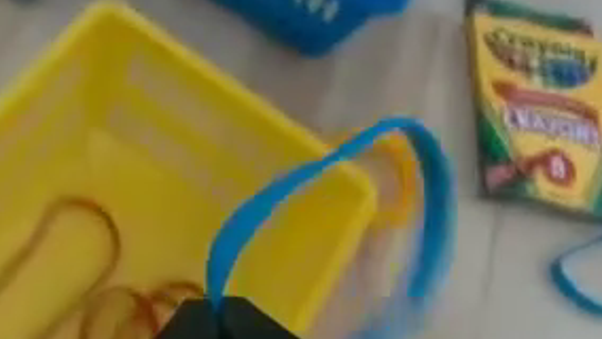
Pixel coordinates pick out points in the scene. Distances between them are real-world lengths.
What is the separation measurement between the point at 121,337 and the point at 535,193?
7.60 inches

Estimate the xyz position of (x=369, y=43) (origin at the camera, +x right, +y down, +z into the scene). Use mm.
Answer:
(30, -59, 342)

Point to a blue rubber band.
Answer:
(435, 210)

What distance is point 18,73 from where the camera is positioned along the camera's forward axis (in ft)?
0.860

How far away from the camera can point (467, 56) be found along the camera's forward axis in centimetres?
36.2

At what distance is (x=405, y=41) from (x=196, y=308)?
0.891ft

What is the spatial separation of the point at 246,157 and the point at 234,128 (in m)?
0.013

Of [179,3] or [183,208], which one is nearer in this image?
[183,208]

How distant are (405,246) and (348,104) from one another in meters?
0.068

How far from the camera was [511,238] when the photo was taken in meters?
0.324

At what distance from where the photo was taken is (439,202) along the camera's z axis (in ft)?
1.014

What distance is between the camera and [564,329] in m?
0.314

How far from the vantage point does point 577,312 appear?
12.61 inches

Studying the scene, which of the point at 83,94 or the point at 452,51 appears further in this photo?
the point at 452,51

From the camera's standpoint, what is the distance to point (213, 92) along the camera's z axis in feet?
0.756

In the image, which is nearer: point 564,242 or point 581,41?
point 564,242

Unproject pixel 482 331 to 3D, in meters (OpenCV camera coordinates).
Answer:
(0.072, 0.067, 0.297)

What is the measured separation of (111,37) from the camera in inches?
8.95
